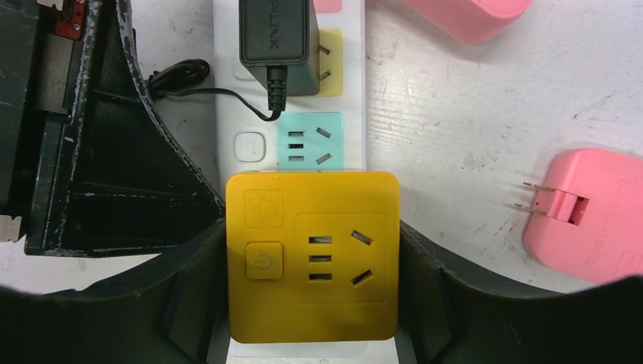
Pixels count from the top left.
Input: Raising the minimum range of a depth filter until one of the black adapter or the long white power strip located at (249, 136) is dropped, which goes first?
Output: the black adapter
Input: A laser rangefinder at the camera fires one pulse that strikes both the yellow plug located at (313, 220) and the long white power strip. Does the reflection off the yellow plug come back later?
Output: no
